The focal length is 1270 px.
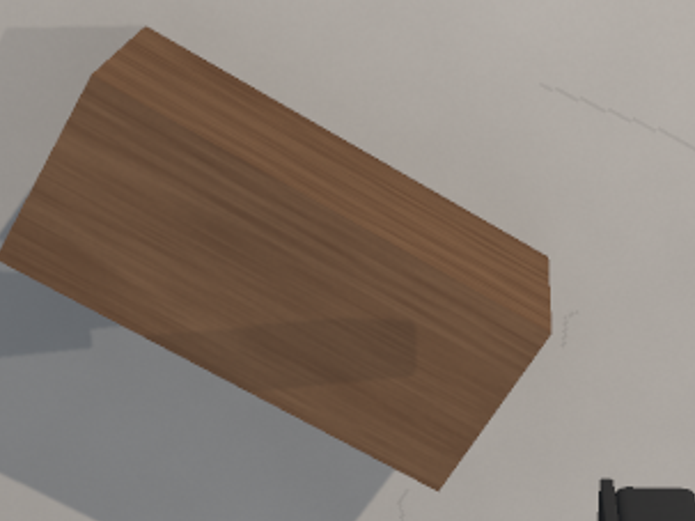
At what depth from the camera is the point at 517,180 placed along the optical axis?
218 millimetres

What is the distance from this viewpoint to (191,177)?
0.637 feet

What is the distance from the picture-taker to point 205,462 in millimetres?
250

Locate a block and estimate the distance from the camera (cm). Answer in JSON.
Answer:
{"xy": [283, 260], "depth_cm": 19.8}

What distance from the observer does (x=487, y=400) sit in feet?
0.669

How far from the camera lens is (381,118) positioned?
0.216 m

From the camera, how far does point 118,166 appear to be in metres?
0.195
